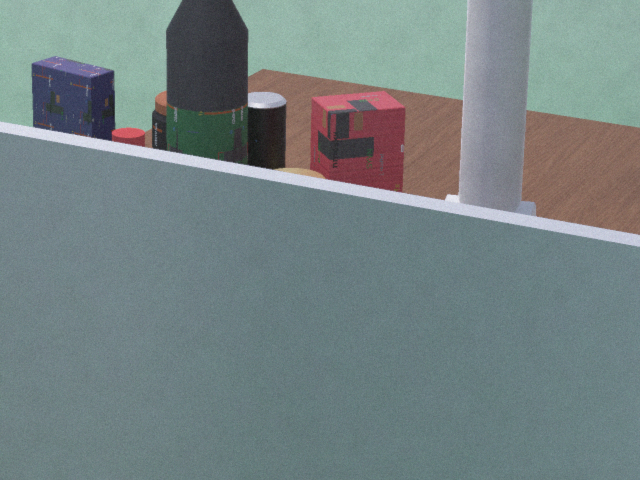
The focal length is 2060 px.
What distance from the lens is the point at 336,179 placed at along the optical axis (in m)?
2.18

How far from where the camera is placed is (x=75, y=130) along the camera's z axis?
7.431ft

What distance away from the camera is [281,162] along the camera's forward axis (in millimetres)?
2327

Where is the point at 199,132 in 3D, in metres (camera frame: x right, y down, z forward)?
(-0.129, -0.115, 2.200)

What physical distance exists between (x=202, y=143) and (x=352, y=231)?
2.797 feet

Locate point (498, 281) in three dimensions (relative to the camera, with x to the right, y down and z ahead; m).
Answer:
(0.116, 0.027, 1.334)

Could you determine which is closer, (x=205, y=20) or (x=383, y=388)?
(x=383, y=388)

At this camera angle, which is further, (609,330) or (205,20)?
(205,20)

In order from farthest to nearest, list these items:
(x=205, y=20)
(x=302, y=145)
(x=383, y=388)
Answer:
1. (x=302, y=145)
2. (x=205, y=20)
3. (x=383, y=388)

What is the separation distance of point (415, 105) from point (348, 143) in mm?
593

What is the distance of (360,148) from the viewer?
2179 mm

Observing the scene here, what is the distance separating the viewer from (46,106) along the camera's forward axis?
7.485 feet

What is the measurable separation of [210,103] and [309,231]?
823 mm

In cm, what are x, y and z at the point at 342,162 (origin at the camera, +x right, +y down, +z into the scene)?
(2.4, -8.2, 217.8)

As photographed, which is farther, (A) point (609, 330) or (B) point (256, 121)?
(B) point (256, 121)

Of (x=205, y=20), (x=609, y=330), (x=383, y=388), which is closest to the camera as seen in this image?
(x=609, y=330)

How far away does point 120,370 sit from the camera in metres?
1.49

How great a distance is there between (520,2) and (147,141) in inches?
31.76

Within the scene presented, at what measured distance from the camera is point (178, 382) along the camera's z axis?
57.98 inches

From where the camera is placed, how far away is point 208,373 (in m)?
1.46

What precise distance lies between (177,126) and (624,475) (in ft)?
3.21

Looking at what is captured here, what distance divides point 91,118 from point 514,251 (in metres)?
1.00

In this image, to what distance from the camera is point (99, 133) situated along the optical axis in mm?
2262
